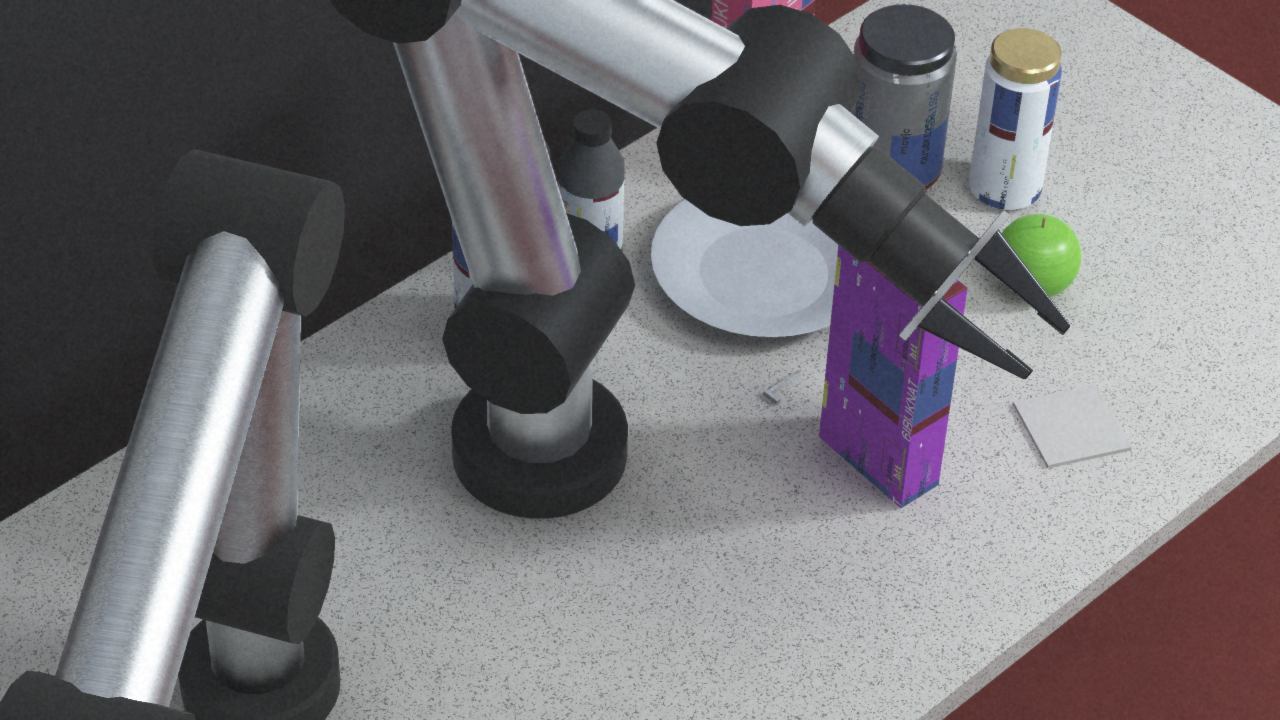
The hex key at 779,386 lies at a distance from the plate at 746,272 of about 0.4 feet.
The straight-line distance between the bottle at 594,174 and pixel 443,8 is 1.4 feet.
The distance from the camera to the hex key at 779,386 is 7.4 feet.
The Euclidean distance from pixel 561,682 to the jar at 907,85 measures 2.0 feet.
